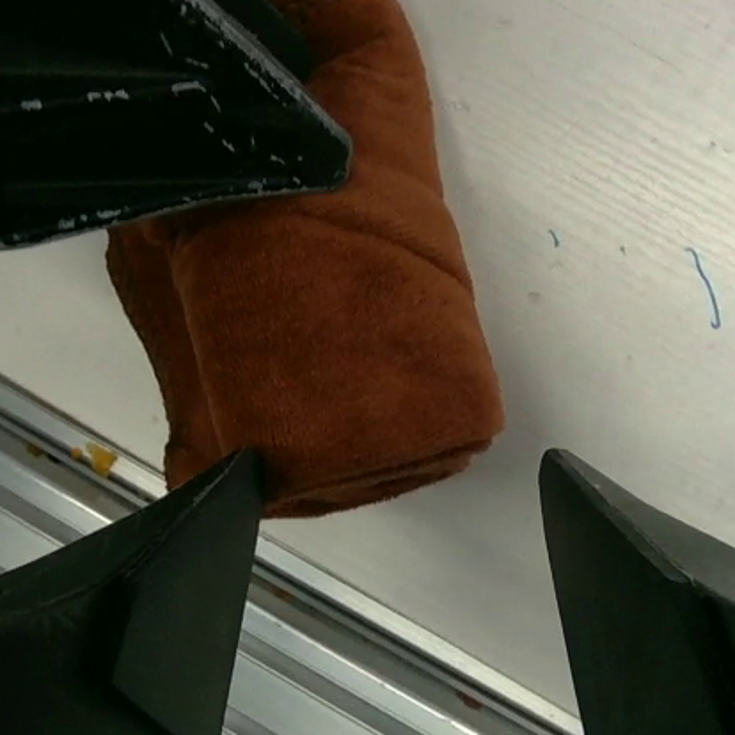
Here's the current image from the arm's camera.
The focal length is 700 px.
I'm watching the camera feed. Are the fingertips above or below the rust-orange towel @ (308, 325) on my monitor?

below

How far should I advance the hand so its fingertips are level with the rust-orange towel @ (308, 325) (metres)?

0.026 m

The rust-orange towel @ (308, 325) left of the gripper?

yes

